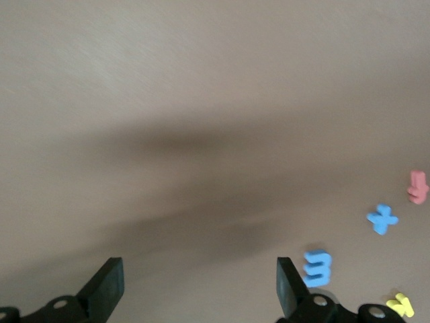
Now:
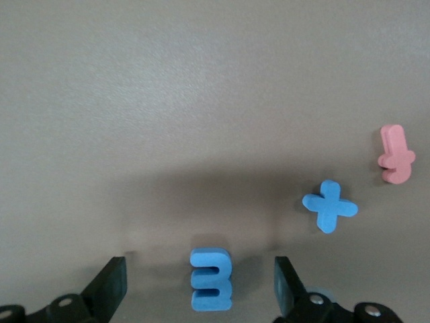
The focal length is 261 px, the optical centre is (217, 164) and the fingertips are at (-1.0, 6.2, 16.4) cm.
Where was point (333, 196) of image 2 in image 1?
[386, 214]
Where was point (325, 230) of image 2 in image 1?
[380, 232]
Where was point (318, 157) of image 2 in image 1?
[377, 190]
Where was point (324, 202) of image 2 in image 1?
[381, 218]
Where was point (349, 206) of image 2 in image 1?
[394, 219]
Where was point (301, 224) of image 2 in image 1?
[364, 229]
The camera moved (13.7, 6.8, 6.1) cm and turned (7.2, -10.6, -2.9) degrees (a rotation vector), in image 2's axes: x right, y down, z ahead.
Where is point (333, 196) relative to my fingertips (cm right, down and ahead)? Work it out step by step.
Same point in image 1: (386, 214)
Lens distortion: small
With the camera's turn undone = (386, 214) rotated by (-7.2, 10.6, 2.9) degrees = (469, 272)
Parallax in x = 469 - 333 = 136 px
Pixels from centre = 469 - 217 = 252 px
Depth = (focal length * move right - pixels from centre * move ahead) / parallax = (261 * 13.7 - 252 * 6.1) / 136 = (3575.7 - 1537.2) / 136 = 2038.5 / 136 = 15.0 cm
Right of the camera = (x - centre x) * depth / focal length = (333 - 217) * 15.0 / 261 = 6.7 cm
Down from the camera = (y - centre y) * depth / focal length = (196 - 164) * 15.0 / 261 = 1.8 cm
From the fingertips = (right, down, depth) - fingertips = (6.7, 1.8, 15.0) - (-1.0, 6.2, 16.4) = (7.7, -4.4, -1.4) cm
Would closing now pinch that exact spot? no
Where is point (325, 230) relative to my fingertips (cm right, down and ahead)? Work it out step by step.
Same point in image 1: (380, 232)
Lens distortion: small
With the camera's turn undone = (380, 232) rotated by (-7.2, 10.6, 2.9) degrees = (462, 294)
Parallax in x = 462 - 325 = 137 px
Pixels from centre = 462 - 217 = 245 px
Depth = (focal length * move right - pixels from centre * move ahead) / parallax = (261 * 13.7 - 245 * 6.1) / 137 = (3575.7 - 1494.5) / 137 = 2081.2 / 137 = 15.2 cm
Right of the camera = (x - centre x) * depth / focal length = (325 - 217) * 15.2 / 261 = 6.3 cm
Down from the camera = (y - centre y) * depth / focal length = (230 - 164) * 15.2 / 261 = 3.8 cm
From the fingertips = (right, down, depth) - fingertips = (6.3, 3.8, 15.2) - (-1.0, 6.2, 16.4) = (7.3, -2.4, -1.2) cm
Would closing now pinch that exact spot? no
